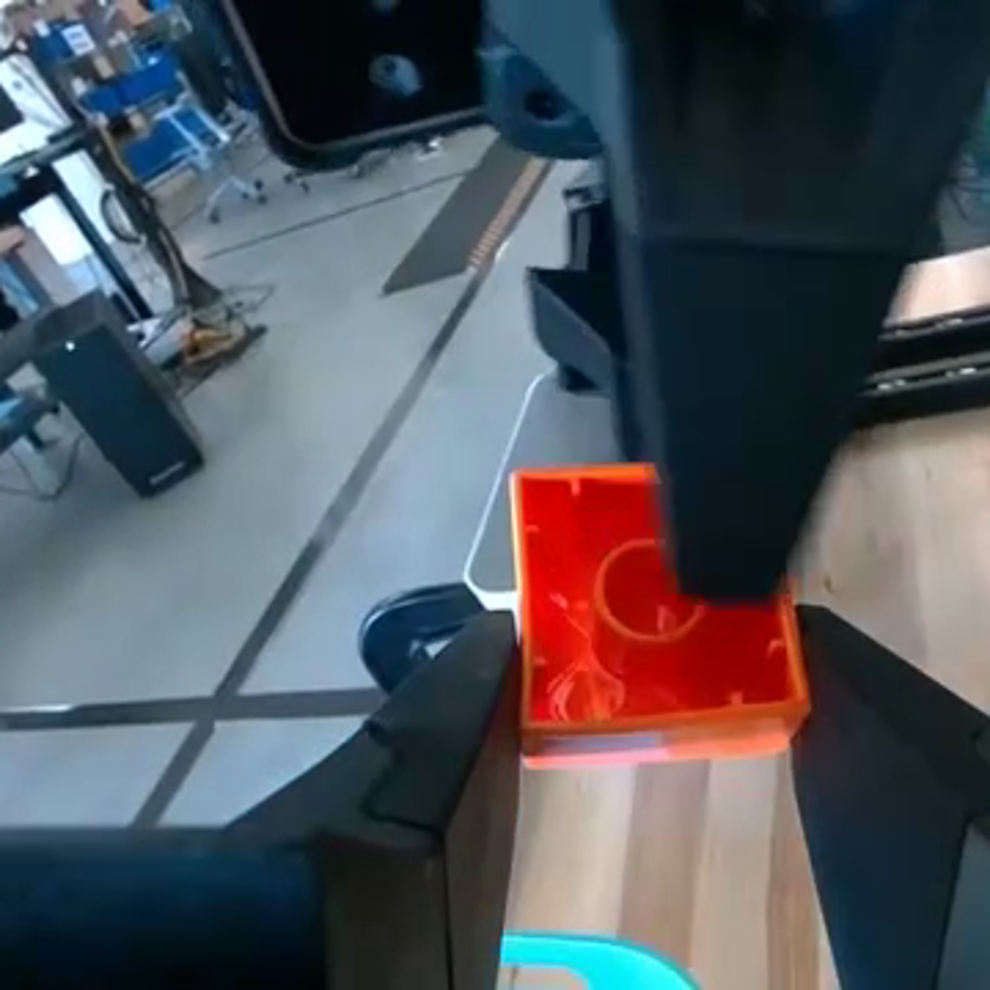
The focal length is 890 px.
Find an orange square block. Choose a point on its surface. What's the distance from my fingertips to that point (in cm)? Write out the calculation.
Where the fingertips would meet: at (655, 659), depth ≈ 11.0 cm
Orange square block: at (661, 672), depth ≈ 9.6 cm
Ahead = object depth − fingertip depth = 9.6 − 11.0 = -1.4 cm
Right of the fingertips ≈ -0.1 cm
Down from the fingertips ≈ -0.1 cm
Straight-line distance = √(ahead² + right² + down²) = √((-1.4)² + (-0.1)² + (-0.1)²) = 1.4 cm
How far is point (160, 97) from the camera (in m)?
4.423
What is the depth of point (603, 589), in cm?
10.0
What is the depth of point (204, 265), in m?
5.035
